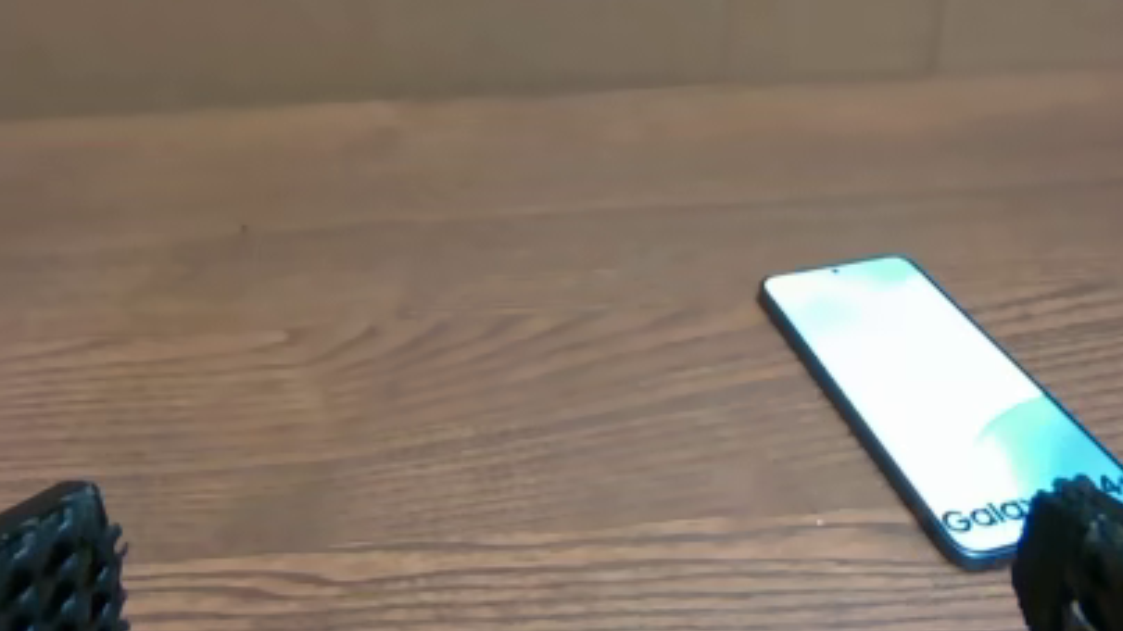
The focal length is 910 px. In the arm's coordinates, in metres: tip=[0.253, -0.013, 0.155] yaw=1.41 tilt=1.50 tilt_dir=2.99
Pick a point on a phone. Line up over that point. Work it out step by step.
Phone: pixel (974, 440)
Where the gripper would land: below the image
Error right in the image ≈ 0.148 m
Error up in the image ≈ 0.171 m
Image right, in the arm's axes = (cos(yaw), sin(yaw)) = (cos(1.41), sin(1.41)) = (0.160, 0.987)
Image up, in the arm's axes = (-sin(yaw), cos(yaw)) = (-0.987, 0.160)
Move = error right × image right + error up × image up = 0.148 × (0.160, 0.987) + 0.171 × (-0.987, 0.160) = (-0.145, 0.173) m
New position = tip + move = (0.253, -0.013) + (-0.145, 0.173) = (0.108, 0.160) m
Length of the move = √((-0.145)² + 0.173²) = 0.226 m
Lined up already (within 0.02 m)? 0.226 ≥ 0.02, so no
